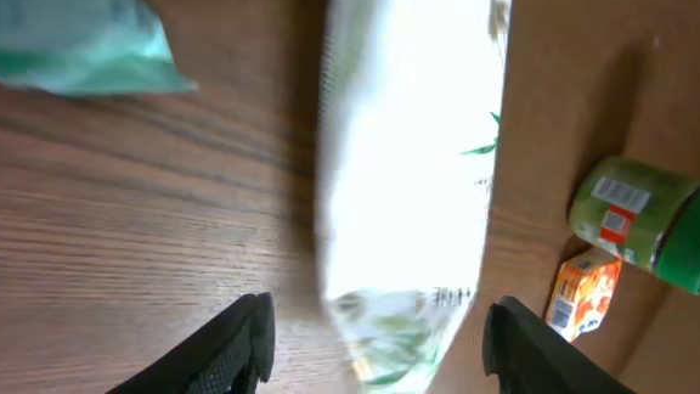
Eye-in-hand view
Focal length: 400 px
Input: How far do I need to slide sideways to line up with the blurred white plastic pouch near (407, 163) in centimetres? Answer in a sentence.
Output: The arm's lateral step to align the jaws with the blurred white plastic pouch near (407, 163) is 1.2 cm right.
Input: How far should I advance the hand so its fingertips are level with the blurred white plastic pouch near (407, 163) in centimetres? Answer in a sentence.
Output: Along where the gripper points, the separation between its tips and the blurred white plastic pouch near (407, 163) is 6.1 cm.
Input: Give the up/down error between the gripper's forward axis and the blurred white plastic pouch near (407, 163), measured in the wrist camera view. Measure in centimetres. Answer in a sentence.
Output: According to the wrist camera, the blurred white plastic pouch near (407, 163) sits relative to the claw's center line at 1.5 cm up.
